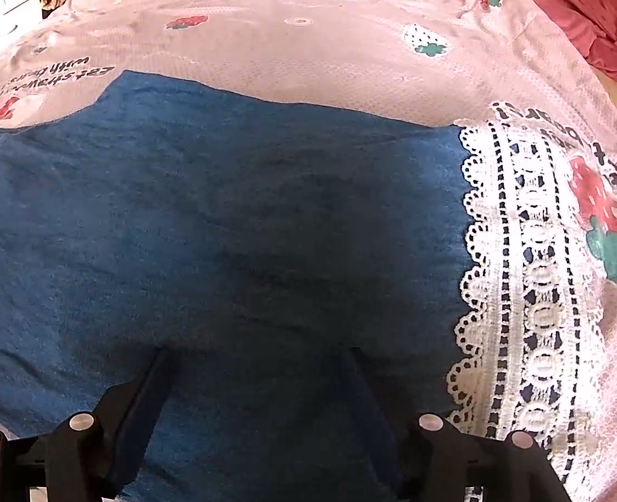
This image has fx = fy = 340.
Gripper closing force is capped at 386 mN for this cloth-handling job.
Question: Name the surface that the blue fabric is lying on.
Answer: A pink strawberry-print cloth

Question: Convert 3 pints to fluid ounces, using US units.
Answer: Three US pints is 48 US fluid ounces.

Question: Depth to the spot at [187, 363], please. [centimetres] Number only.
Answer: 10.7

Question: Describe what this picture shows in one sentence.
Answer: A dark blue piece of fabric with white lace along its right side lies on a pink printed cloth, with two black gripper jaws at the bottom of the view.

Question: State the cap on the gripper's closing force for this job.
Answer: 386 mN

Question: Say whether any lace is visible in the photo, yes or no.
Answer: Yes, there is lace.

